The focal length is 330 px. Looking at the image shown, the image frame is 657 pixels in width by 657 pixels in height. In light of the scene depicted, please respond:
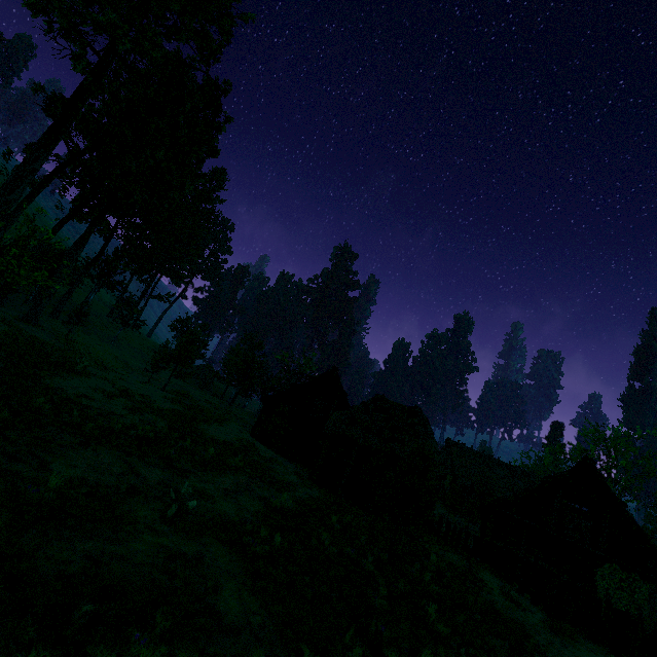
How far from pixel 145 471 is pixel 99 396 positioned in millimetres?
8455

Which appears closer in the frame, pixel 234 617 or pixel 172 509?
pixel 234 617

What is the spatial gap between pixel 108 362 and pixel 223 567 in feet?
113

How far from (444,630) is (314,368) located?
51.1m

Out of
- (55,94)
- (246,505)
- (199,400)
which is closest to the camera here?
(246,505)

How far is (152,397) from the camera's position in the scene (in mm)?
19933

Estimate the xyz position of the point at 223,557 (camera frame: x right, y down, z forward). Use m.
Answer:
(-1.96, 4.26, 6.13)

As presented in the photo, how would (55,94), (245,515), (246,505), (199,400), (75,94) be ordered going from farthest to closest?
(199,400) → (55,94) → (75,94) → (246,505) → (245,515)

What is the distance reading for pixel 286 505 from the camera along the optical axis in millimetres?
10465

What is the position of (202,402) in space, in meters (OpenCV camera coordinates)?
(-12.90, 7.51, 33.46)

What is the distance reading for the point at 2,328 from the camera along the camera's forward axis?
18.0m

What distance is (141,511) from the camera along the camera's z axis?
6.42 metres

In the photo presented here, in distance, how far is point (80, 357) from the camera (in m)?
26.2

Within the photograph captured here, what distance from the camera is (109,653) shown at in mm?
3288

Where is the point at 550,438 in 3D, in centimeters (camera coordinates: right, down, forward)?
(4888, 2422, 7260)

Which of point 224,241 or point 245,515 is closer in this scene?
point 245,515

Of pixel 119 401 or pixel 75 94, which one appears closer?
pixel 119 401

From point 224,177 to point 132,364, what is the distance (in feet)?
132

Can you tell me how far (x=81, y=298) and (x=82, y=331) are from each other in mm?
23226

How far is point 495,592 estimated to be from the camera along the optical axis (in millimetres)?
11002

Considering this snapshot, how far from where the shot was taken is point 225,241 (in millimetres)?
72401

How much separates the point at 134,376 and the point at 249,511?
92.7 ft

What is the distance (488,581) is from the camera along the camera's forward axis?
477 inches
